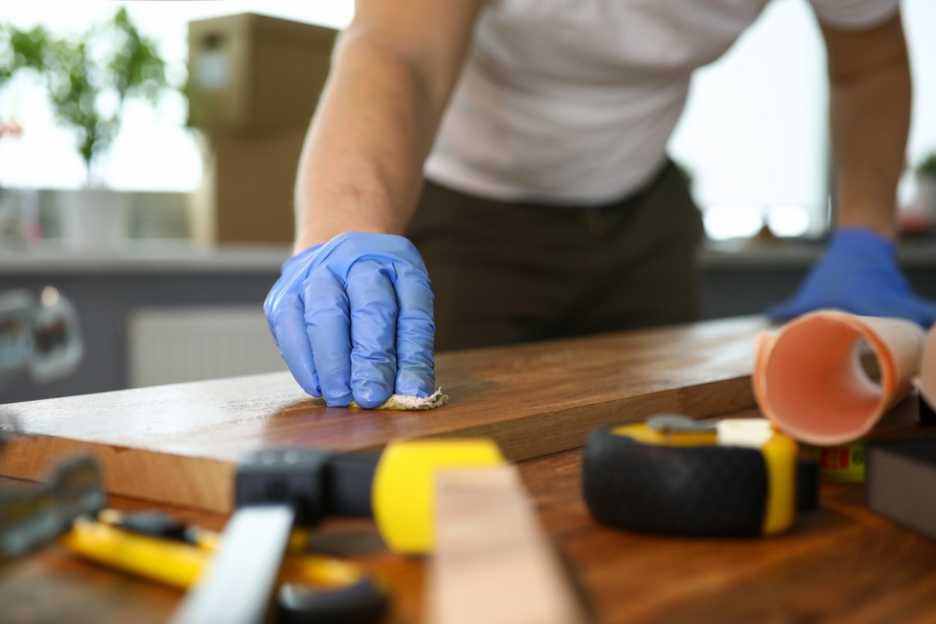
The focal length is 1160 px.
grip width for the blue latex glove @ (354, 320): 10.0 cm
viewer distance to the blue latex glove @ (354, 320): 69.4 cm
